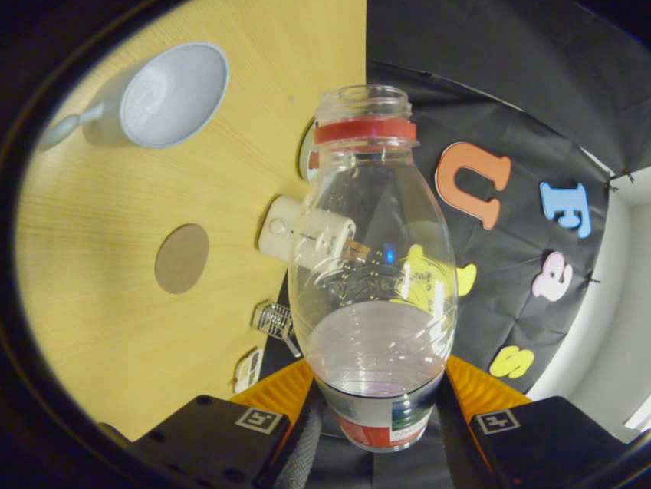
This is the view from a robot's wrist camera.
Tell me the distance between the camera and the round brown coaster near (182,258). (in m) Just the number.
0.320
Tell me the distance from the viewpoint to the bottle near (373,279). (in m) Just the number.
0.075
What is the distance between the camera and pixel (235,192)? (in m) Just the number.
0.396
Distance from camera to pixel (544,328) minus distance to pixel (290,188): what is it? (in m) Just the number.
0.172
